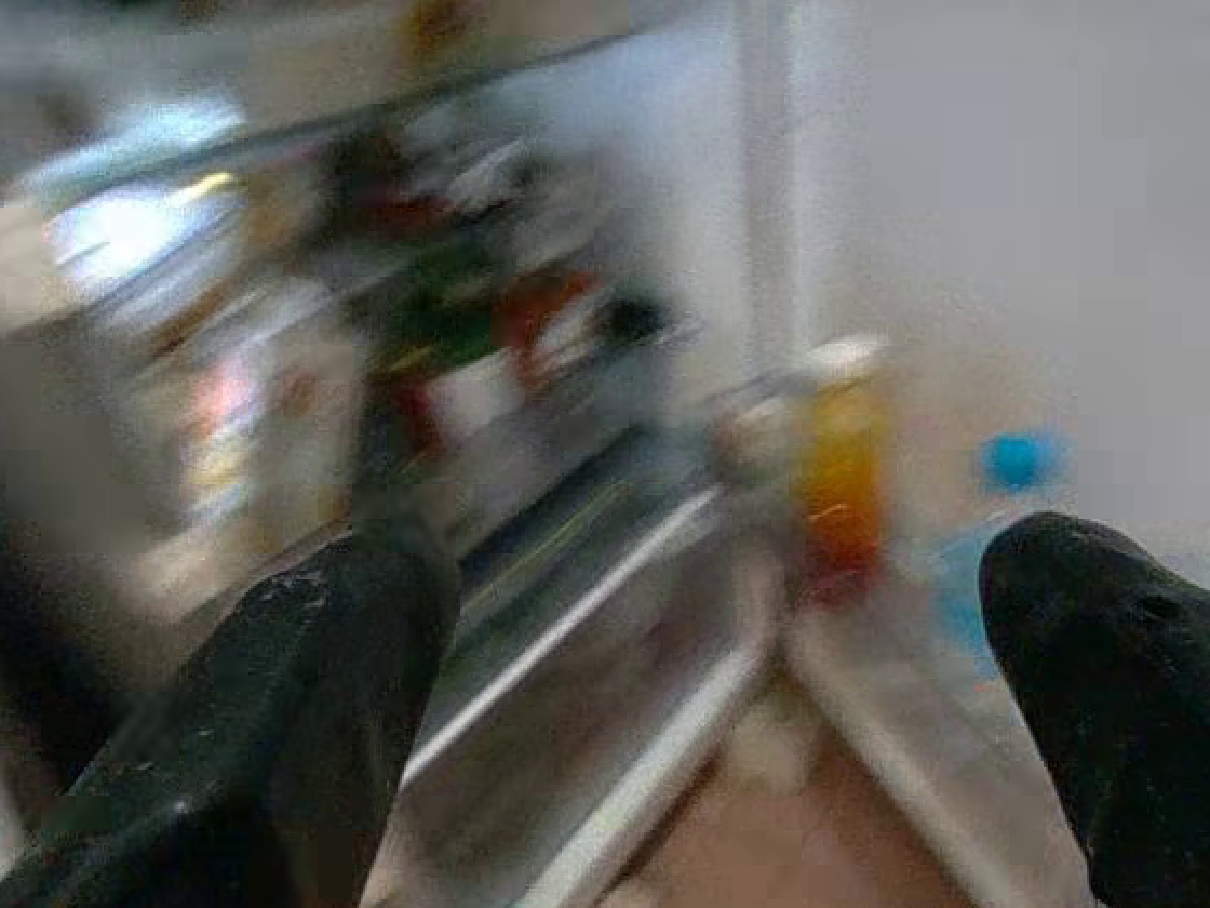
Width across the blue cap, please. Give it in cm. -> 3.3 cm
